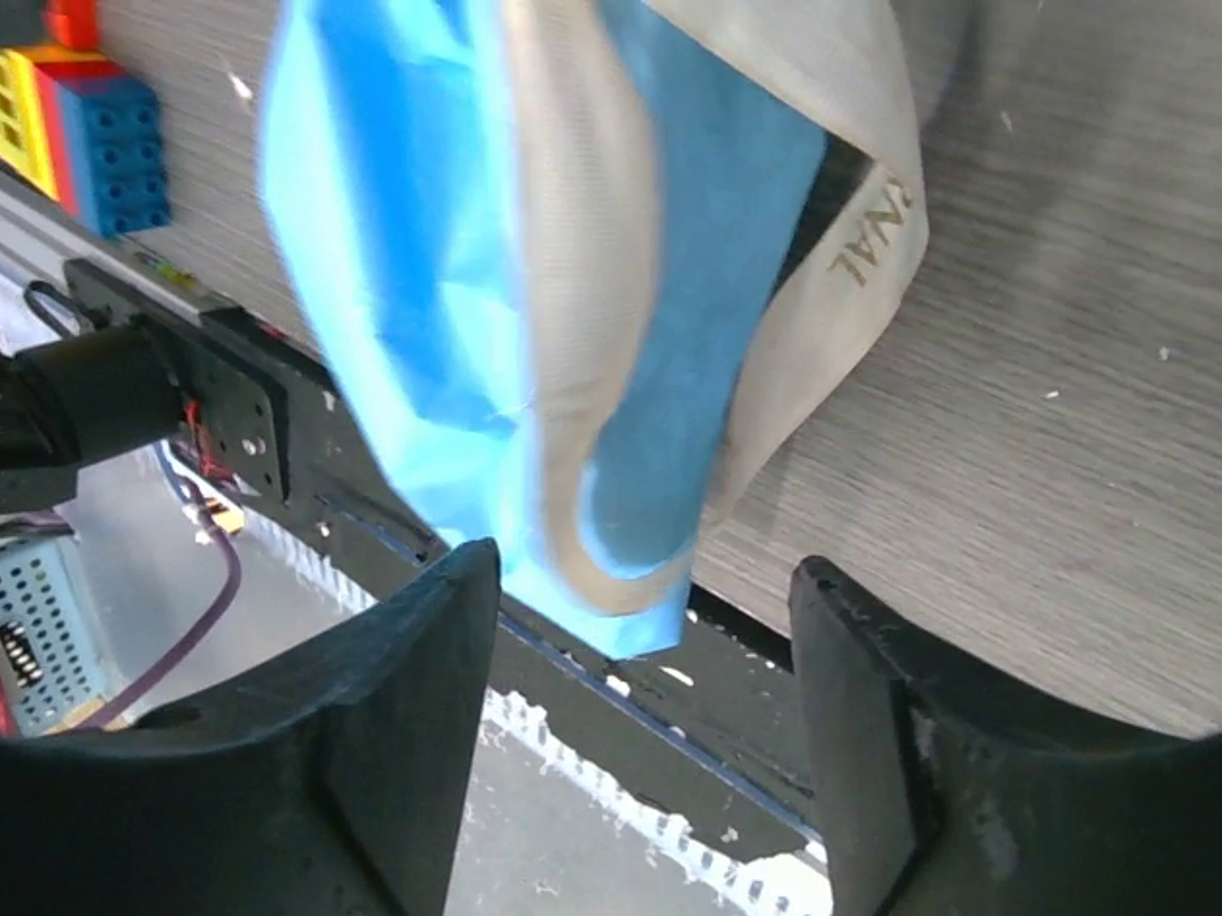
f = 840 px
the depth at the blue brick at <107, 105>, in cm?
35.1 centimeters
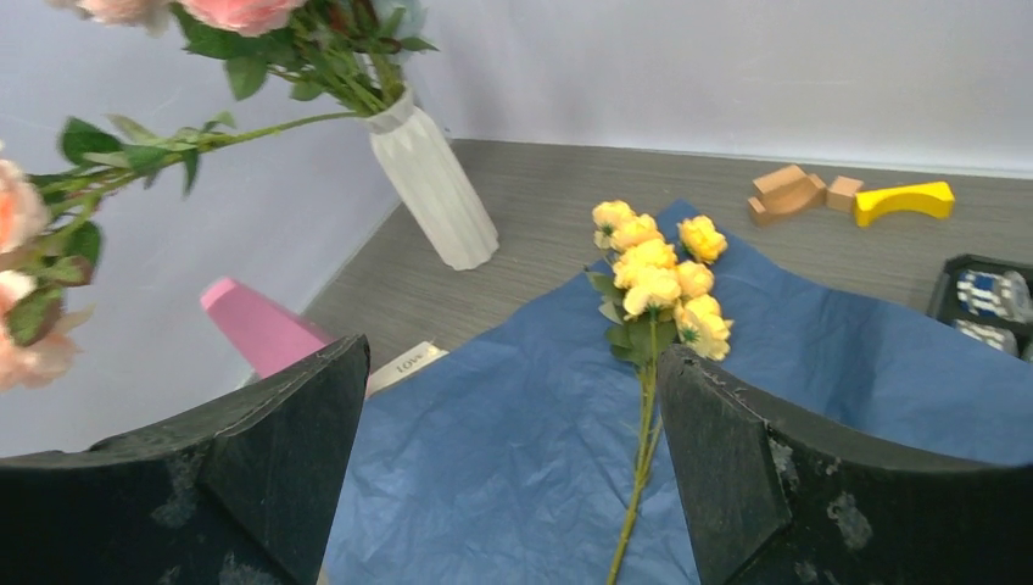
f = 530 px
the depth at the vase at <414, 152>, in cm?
57.4 centimeters
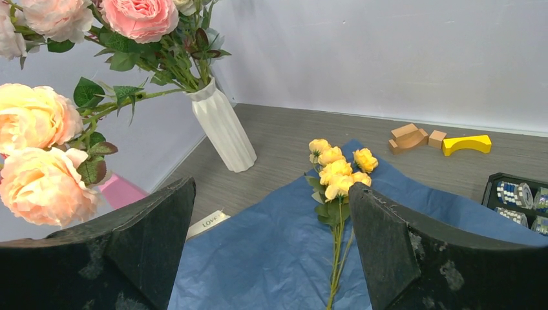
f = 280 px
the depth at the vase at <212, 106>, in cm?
58.0 centimeters
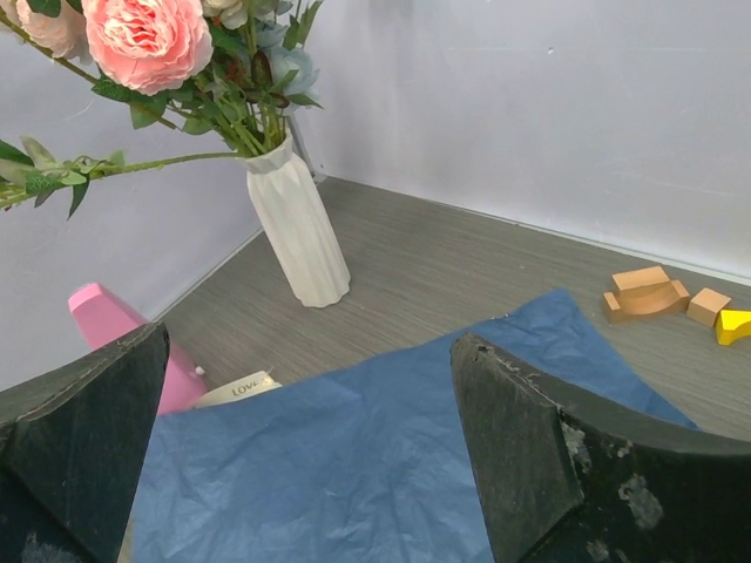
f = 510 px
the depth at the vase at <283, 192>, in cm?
58.4 centimeters
